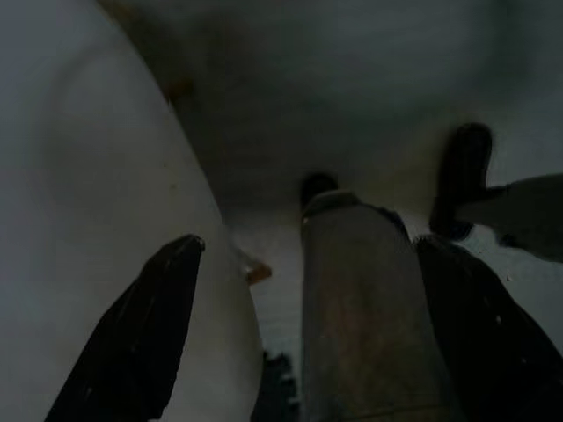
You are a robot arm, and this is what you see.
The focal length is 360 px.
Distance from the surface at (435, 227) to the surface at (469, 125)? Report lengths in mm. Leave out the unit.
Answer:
183
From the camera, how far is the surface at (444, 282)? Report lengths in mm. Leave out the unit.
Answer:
95
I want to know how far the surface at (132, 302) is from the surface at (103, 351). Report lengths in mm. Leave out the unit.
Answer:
12
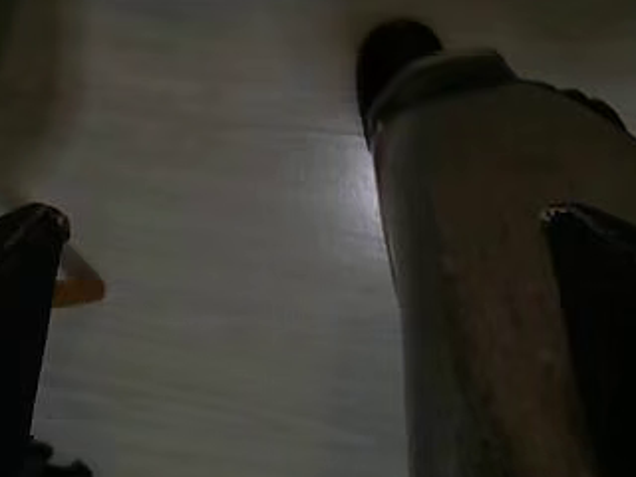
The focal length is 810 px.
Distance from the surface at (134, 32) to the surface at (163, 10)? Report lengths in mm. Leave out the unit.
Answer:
29
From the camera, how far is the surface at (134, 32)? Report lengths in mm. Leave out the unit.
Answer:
597
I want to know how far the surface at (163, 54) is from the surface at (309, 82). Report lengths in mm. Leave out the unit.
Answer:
113
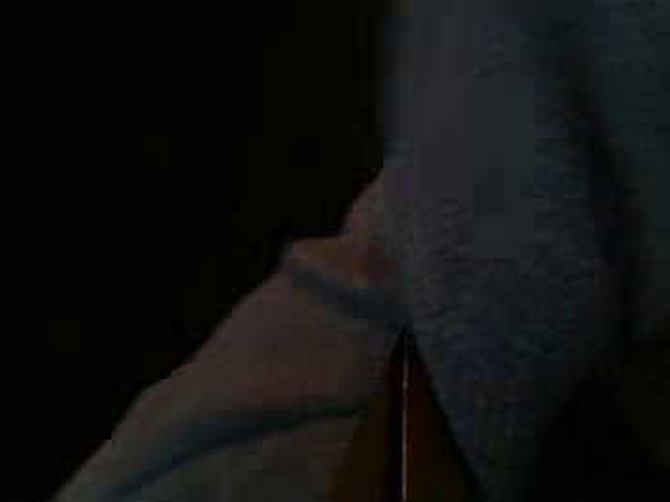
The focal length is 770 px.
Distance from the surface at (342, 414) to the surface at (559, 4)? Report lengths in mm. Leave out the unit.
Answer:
62
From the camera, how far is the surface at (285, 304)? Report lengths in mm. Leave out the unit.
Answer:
123
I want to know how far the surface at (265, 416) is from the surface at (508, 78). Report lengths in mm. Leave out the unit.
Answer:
62
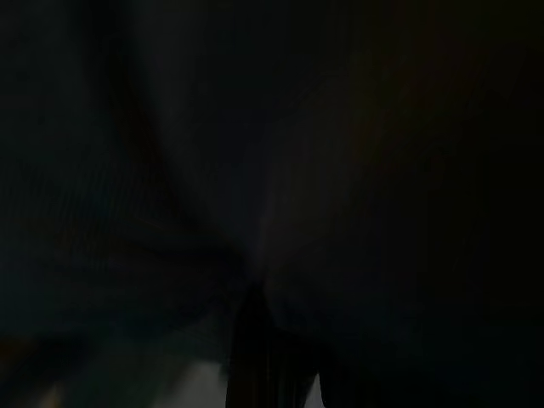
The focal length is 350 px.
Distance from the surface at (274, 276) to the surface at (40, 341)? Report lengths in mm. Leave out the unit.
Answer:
85
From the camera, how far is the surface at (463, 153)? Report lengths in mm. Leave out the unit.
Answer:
73
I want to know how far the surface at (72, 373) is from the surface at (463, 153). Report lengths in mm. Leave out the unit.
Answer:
127
